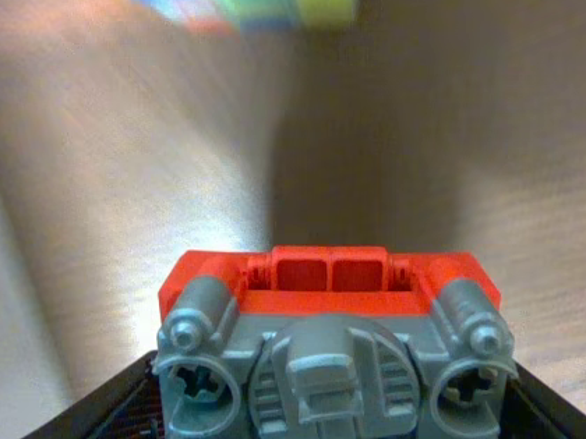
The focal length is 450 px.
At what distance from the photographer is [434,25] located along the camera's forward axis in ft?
0.475

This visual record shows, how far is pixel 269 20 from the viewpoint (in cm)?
15.1

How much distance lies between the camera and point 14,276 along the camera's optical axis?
0.593 feet

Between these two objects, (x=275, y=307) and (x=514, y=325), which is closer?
(x=275, y=307)

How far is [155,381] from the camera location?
8.1 centimetres

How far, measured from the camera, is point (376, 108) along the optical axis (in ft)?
0.499

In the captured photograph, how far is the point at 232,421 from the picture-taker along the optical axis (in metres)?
0.073

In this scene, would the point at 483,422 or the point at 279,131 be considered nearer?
the point at 483,422

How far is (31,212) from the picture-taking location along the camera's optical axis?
6.89 inches

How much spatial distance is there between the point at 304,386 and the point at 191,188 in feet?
0.362

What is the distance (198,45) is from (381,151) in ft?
0.234

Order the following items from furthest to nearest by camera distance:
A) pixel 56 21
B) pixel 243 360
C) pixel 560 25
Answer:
pixel 56 21 > pixel 560 25 > pixel 243 360

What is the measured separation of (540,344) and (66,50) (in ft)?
0.653

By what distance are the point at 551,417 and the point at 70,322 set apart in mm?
172

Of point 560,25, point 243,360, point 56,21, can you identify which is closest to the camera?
point 243,360

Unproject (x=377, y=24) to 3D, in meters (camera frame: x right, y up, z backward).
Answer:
(0.028, 0.064, -0.147)

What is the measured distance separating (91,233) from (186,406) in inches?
4.49

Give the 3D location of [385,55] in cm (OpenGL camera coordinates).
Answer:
(3.1, 5.4, -14.8)

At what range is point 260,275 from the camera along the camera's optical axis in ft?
0.319

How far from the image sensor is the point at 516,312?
6.25 inches

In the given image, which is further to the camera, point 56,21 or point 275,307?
point 56,21

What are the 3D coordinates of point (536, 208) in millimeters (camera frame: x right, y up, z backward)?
(85, 4, -151)

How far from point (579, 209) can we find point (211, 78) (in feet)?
0.442
